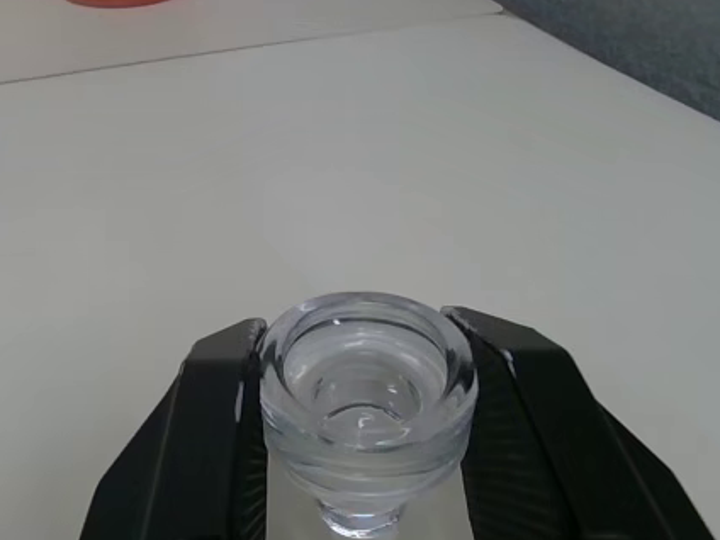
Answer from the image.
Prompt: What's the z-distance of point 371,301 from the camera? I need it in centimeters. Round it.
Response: 9

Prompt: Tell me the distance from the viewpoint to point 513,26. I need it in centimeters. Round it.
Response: 30

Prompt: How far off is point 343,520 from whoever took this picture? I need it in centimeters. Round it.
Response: 10

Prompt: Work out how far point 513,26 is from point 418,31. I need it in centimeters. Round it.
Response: 4

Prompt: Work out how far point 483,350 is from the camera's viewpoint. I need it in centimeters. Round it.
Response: 8

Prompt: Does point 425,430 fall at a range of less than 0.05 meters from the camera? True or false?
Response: False

